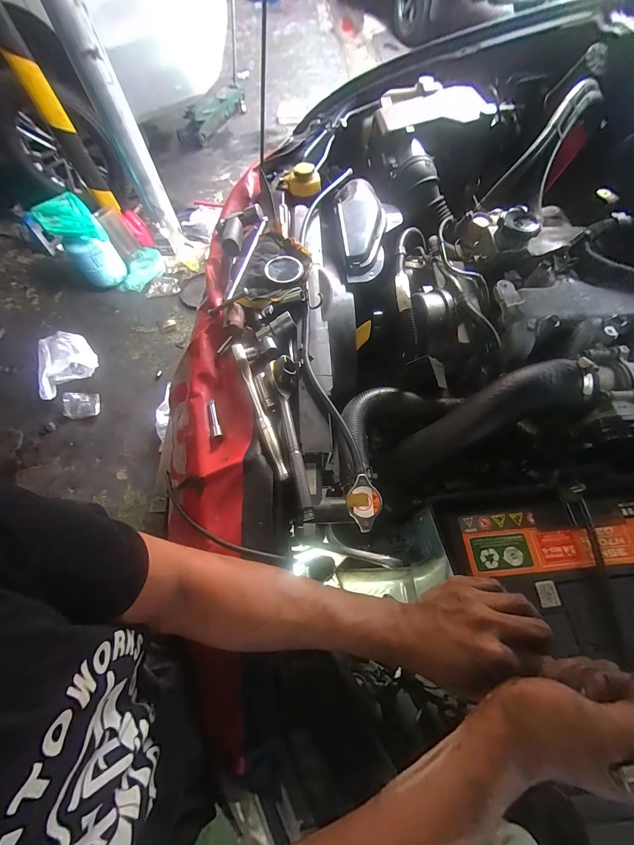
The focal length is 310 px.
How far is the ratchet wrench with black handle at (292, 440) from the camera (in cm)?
43.5
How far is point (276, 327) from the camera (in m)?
0.507
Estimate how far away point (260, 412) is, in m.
0.456
